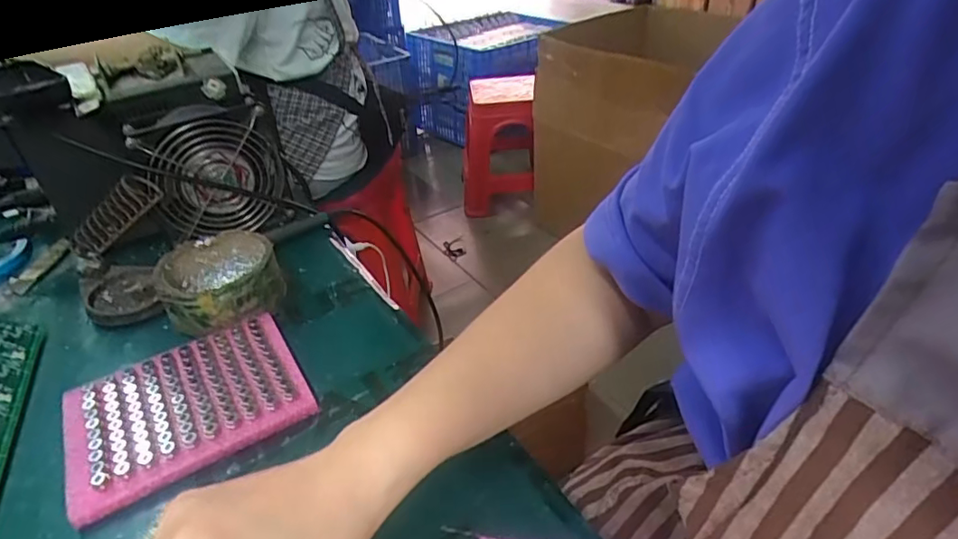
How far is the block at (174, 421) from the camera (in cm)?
36.9
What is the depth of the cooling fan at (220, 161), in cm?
52.0
